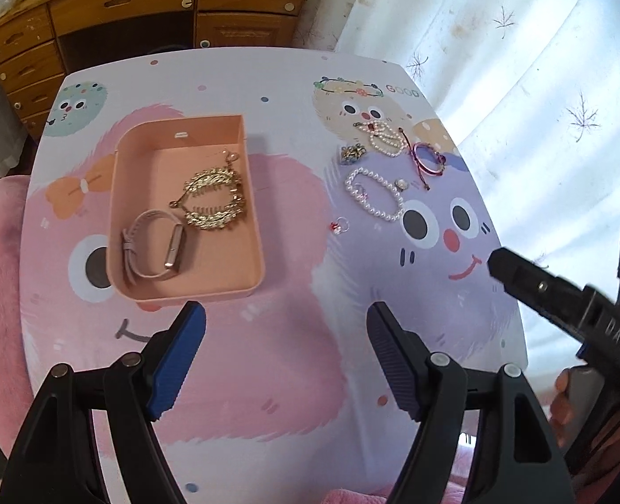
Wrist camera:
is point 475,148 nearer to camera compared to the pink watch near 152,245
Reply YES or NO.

NO

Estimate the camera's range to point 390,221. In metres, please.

0.324 m

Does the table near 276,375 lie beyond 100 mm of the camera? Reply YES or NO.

YES

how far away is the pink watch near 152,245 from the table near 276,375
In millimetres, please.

171 mm

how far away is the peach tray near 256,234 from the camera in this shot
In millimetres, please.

220 mm

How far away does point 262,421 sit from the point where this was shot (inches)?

8.5 in

